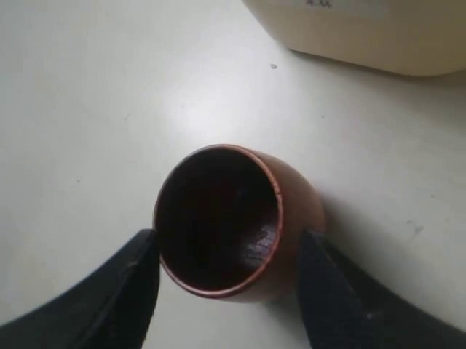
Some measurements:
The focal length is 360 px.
Q: For someone looking through this camera's viewfinder, is the bin at pixel (x=364, y=33) on their right or left?
A: right
Q: If the image were mirrored left to right before planning, on which side, left or right, would the bin at pixel (x=364, y=33) appear?
A: left
